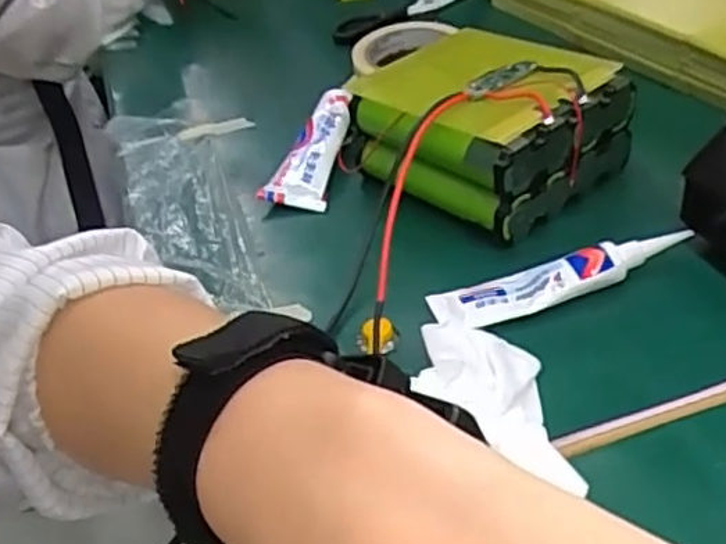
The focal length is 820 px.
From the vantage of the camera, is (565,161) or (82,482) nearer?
(82,482)

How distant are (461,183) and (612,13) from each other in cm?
39.0

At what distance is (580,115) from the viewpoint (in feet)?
1.770

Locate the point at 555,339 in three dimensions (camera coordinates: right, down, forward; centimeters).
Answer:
(10.9, 3.8, 46.3)

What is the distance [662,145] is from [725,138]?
13.32 inches

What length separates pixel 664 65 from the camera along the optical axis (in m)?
0.716

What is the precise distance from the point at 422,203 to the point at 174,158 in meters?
0.218

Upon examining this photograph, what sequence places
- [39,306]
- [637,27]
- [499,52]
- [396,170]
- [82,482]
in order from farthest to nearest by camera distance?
[637,27] > [499,52] > [396,170] > [82,482] > [39,306]

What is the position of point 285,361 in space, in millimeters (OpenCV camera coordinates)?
(-20, 23, 212)

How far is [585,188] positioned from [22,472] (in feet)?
1.417

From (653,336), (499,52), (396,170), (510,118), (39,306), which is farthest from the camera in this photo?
(499,52)

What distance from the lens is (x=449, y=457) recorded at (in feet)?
0.564

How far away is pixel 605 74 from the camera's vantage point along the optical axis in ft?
1.861

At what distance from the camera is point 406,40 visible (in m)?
0.839

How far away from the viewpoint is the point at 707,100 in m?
0.743

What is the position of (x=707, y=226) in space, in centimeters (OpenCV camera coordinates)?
(21.8, -2.9, 51.7)

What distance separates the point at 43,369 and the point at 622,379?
0.304 m

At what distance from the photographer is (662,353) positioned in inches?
17.68

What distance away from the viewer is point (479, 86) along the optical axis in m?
0.561

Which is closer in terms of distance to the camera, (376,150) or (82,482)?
(82,482)

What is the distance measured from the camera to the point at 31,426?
28.1 centimetres

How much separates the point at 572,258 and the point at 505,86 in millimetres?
144

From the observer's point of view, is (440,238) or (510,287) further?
(440,238)
